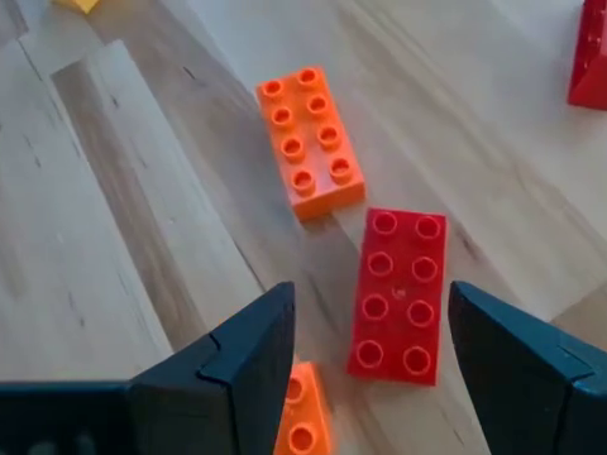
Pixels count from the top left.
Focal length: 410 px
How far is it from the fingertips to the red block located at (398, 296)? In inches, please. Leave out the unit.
1.7
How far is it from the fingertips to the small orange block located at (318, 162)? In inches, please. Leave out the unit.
3.2
